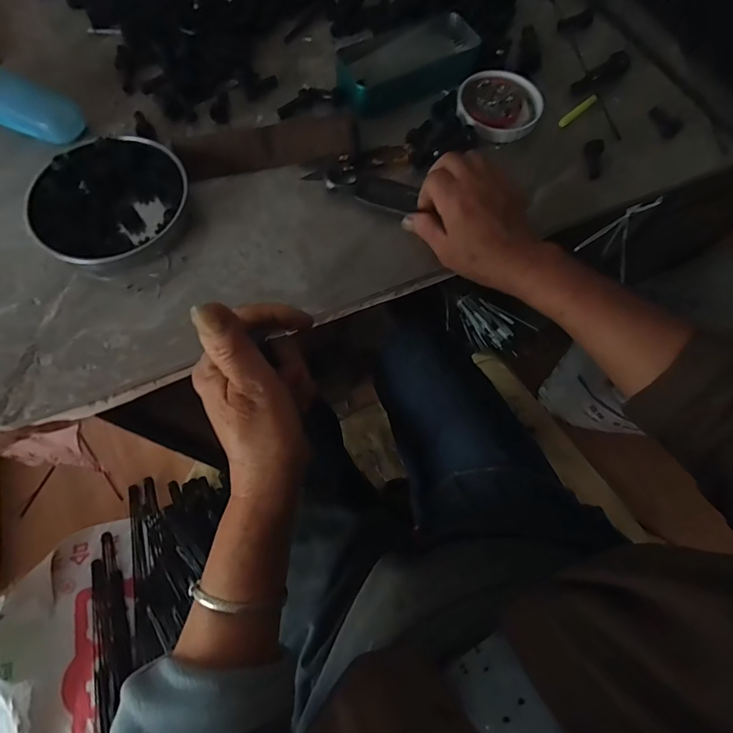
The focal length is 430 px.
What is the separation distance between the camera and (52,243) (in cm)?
37.8

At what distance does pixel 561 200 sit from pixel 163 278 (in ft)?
1.323

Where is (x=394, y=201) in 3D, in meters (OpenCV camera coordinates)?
(0.027, -0.160, 0.417)

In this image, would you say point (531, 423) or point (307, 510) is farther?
point (531, 423)

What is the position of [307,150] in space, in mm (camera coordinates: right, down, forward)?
(-60, -221, 439)

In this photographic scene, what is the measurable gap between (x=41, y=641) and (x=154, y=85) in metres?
1.158

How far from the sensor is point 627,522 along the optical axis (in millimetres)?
1100

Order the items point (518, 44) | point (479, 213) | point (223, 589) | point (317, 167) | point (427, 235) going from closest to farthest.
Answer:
point (223, 589) < point (479, 213) < point (427, 235) < point (317, 167) < point (518, 44)

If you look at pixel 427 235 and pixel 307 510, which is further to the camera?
pixel 307 510

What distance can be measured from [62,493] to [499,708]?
1197mm

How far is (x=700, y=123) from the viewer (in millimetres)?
468

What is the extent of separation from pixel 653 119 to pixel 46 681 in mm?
1475

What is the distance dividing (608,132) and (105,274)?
20.88 inches

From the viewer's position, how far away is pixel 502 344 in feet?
3.965

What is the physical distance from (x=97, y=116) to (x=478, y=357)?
98.2 centimetres

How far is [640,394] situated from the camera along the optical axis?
0.335 metres

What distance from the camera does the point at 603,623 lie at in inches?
8.33

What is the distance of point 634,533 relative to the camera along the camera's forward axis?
1.090 m

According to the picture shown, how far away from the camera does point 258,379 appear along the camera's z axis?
0.793ft

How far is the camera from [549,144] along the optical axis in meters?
0.460

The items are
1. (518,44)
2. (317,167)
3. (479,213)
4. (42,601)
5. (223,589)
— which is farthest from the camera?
(42,601)

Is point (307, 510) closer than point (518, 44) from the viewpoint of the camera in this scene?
Yes

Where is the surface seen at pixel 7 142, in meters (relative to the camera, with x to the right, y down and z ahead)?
(-0.386, -0.241, 0.464)
